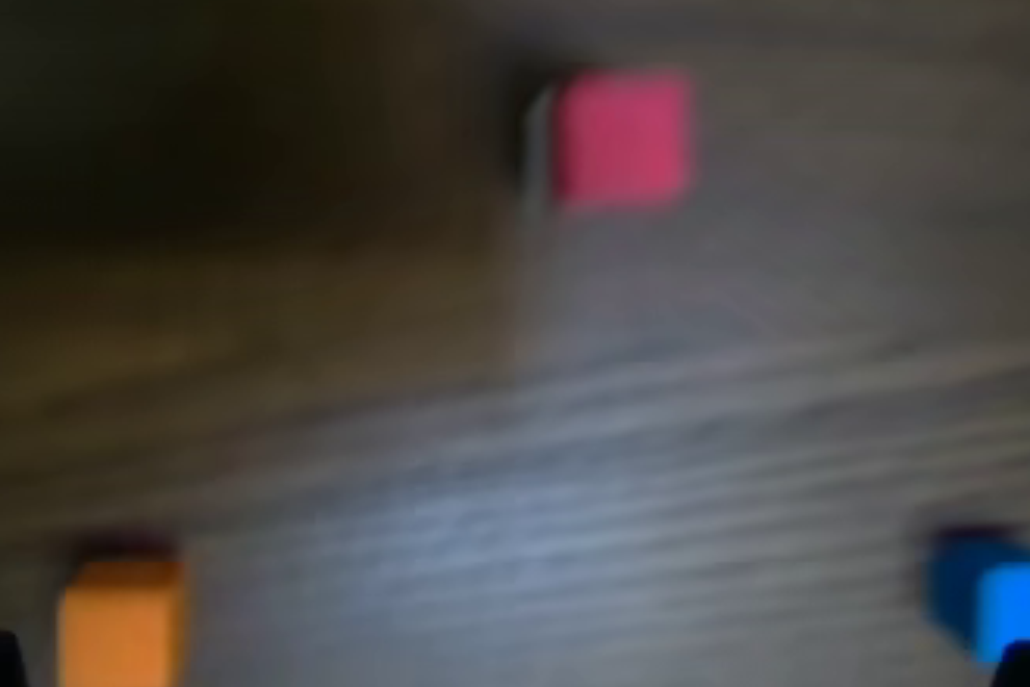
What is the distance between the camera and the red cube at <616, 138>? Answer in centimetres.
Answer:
It's roughly 21.9 cm from the lens.
